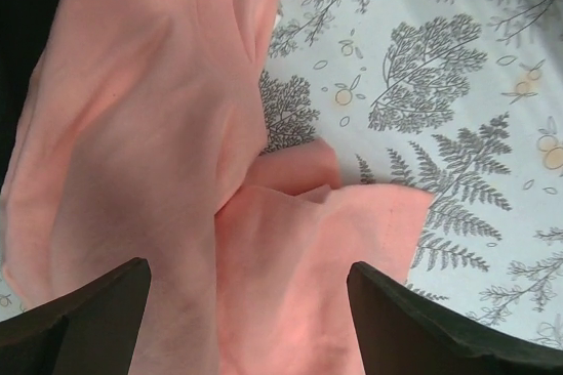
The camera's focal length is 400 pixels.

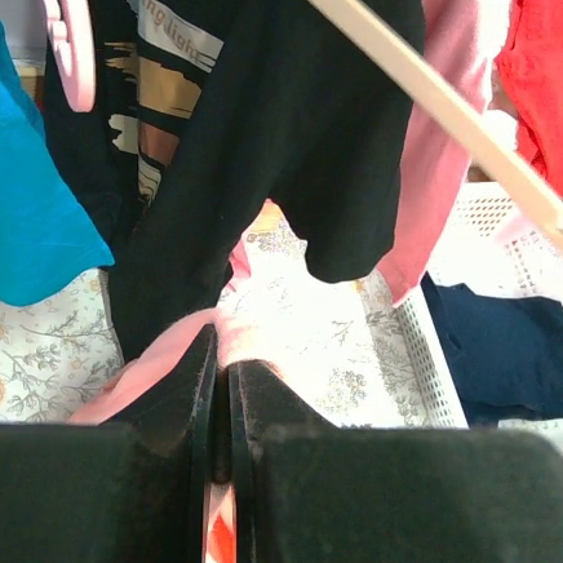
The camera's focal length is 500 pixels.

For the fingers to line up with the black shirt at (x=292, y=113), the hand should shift 1.6 inches right.
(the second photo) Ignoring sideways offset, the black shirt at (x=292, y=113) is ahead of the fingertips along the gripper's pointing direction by 7.1 inches.
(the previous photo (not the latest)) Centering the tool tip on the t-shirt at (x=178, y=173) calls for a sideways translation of 1.1 inches left.
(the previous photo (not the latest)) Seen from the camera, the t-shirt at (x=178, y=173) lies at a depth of 6.6 inches.
